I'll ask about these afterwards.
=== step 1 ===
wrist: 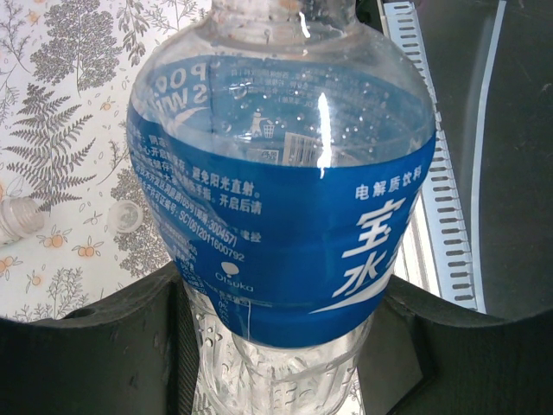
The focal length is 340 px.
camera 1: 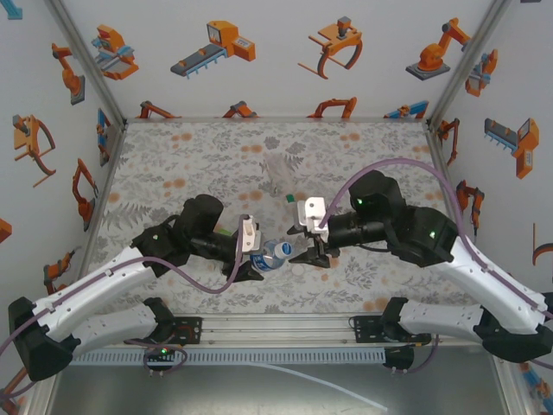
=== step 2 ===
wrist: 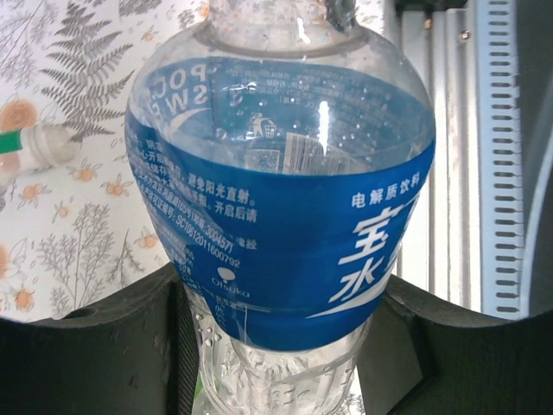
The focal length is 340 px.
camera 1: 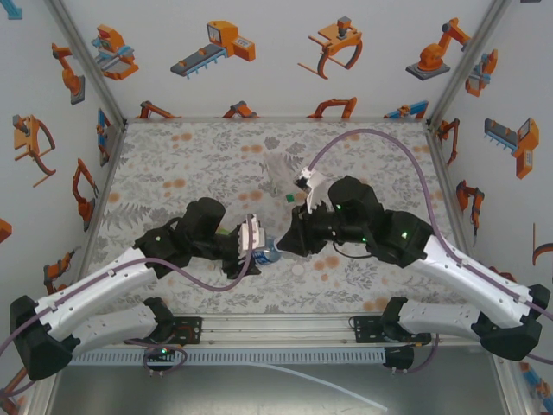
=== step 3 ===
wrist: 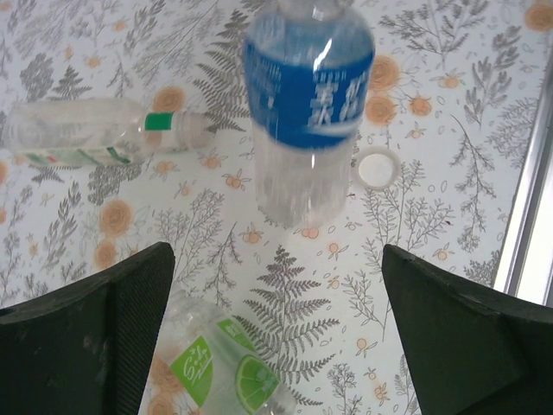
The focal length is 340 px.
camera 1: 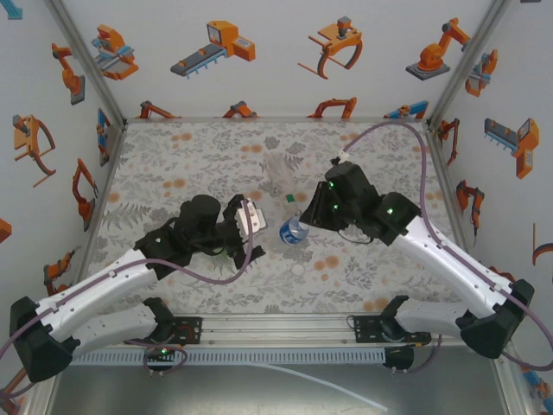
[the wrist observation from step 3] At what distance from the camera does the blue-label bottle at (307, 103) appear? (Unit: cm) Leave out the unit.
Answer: 15.3
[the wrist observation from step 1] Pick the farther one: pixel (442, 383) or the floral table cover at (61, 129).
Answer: floral table cover at (61, 129)
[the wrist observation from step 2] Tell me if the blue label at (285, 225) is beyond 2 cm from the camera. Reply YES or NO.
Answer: YES
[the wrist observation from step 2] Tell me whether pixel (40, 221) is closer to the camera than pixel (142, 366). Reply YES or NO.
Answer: NO
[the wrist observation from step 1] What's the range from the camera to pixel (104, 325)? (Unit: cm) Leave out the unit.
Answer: 6.1
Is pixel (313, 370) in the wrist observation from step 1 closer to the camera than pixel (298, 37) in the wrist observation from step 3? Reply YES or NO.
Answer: YES
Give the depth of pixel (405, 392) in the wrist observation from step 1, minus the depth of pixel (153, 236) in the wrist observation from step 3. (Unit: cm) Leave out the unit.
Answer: -28.8
